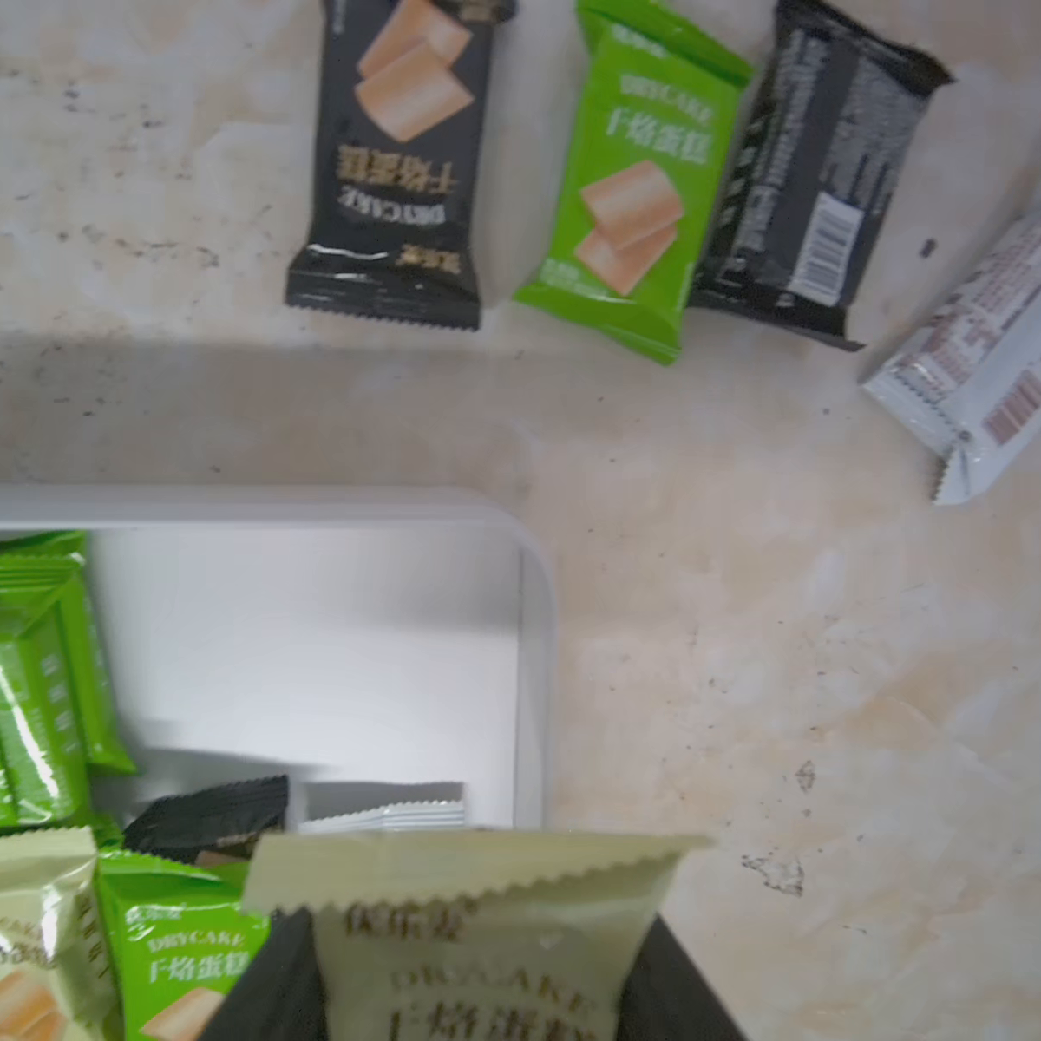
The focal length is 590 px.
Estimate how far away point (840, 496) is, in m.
0.20
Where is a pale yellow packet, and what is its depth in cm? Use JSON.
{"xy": [1, 901], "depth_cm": 16.0}
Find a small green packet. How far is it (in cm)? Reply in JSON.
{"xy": [666, 81], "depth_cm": 15.5}
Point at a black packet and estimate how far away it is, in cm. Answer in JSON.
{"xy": [845, 92], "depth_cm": 15.9}
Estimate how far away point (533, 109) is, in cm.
16.6
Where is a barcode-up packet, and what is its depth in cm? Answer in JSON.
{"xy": [978, 377], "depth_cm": 17.8}
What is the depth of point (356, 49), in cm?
14.7
